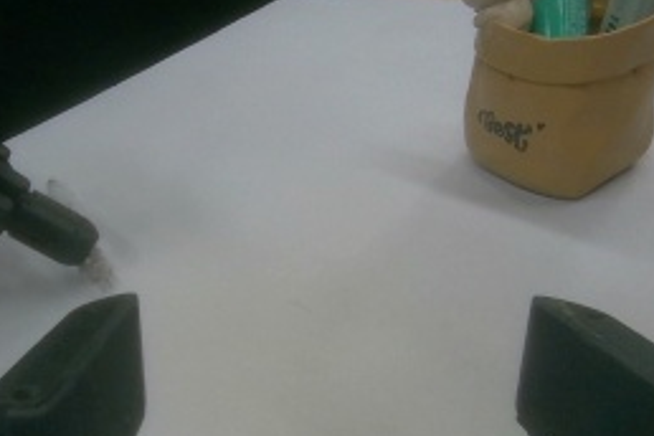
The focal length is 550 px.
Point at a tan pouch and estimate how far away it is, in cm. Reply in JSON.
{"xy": [558, 105], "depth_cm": 22.9}
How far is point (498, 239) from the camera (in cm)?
25.2
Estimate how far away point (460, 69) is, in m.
0.38
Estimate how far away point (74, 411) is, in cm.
7.3
